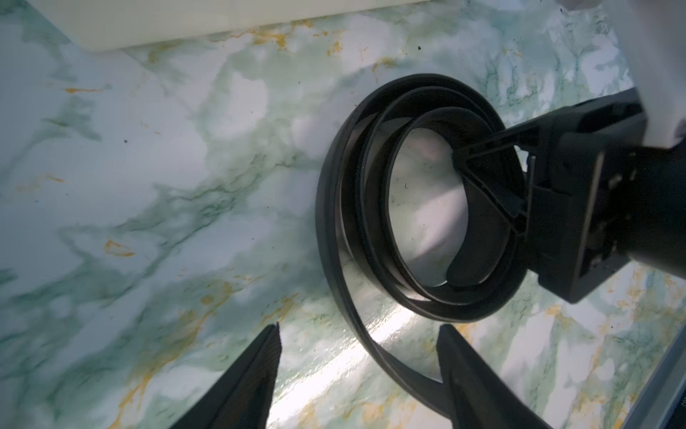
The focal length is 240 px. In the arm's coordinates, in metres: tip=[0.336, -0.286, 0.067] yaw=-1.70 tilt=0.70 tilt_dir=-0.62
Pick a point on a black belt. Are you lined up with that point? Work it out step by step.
Black belt: at (441, 106)
Going straight down, the gripper lands at: (321, 304)
Offset right in the image ≈ 0.075 m
Offset up in the image ≈ 0.120 m
Image right, in the arm's axes = (cos(yaw), sin(yaw)) = (cos(-1.70), sin(-1.70)) = (-0.129, -0.992)
Image up, in the arm's axes = (-sin(yaw), cos(yaw)) = (0.992, -0.129)
Move = offset right × image right + offset up × image up = 0.075 × (-0.129, -0.992) + 0.120 × (0.992, -0.129) = (0.109, -0.090) m
New position = tip + move = (0.336, -0.286) + (0.109, -0.090) = (0.445, -0.376) m
Distance to move = √(0.109² + (-0.090)²) = 0.141 m
Lined up (within 0.02 m)? 0.141 ≥ 0.02, so no
